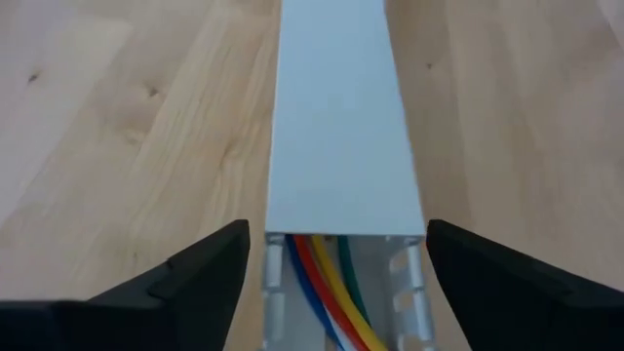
**Question:** In the image seen by the wrist camera, must the arm shift upward or downward to aim at the plain white cover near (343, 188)?
**Answer:** up

